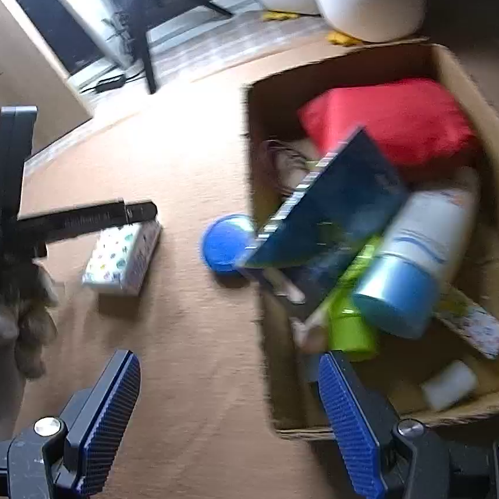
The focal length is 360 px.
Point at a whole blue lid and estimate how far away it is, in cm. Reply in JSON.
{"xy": [224, 241], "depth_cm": 27.7}
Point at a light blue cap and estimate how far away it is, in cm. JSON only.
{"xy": [395, 294], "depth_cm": 16.6}
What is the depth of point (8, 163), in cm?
19.5
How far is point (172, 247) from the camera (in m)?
0.31
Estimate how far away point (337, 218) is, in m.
0.20
